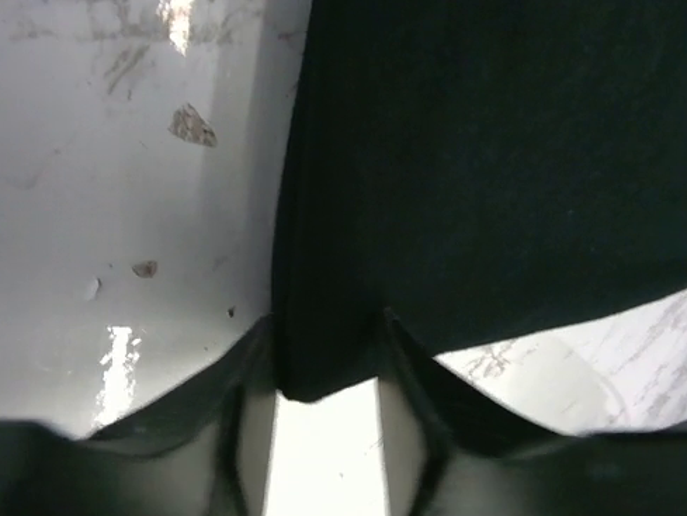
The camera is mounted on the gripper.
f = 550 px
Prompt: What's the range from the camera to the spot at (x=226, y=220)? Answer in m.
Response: That's 0.124 m.

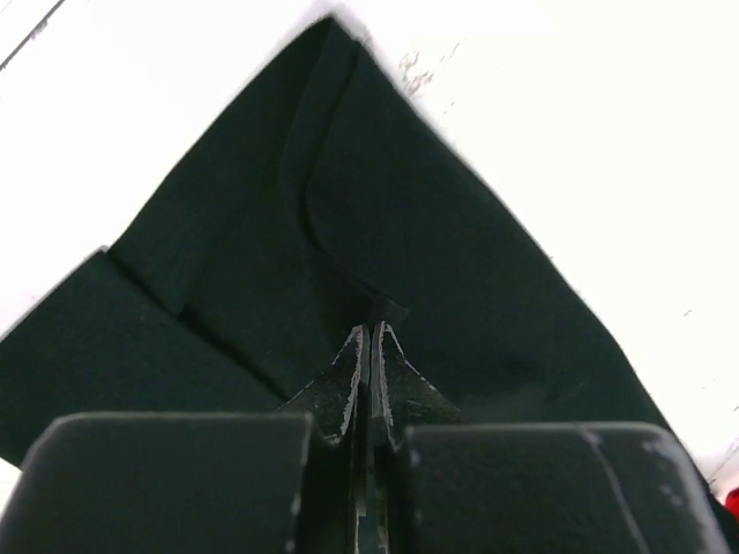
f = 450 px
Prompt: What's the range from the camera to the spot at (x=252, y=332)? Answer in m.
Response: That's 0.259 m.

